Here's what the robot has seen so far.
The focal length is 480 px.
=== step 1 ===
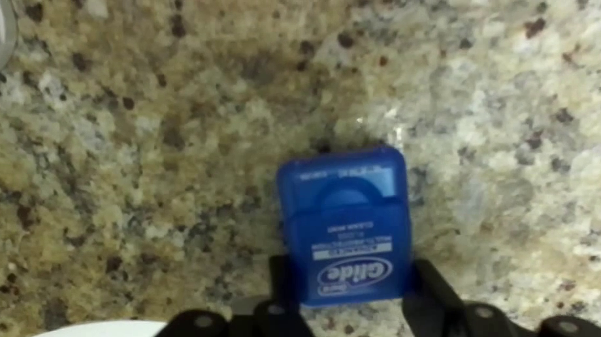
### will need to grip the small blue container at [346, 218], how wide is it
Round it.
4 cm

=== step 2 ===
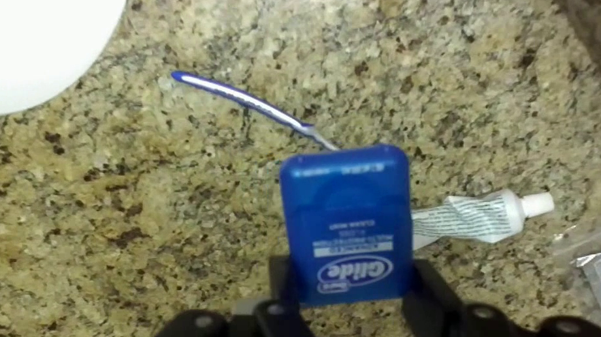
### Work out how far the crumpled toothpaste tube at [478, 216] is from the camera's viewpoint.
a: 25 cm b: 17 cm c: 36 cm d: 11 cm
c

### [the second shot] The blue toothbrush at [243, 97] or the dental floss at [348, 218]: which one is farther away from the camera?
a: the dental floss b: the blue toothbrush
b

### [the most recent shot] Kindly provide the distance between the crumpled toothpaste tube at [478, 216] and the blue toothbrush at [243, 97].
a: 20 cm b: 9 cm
a

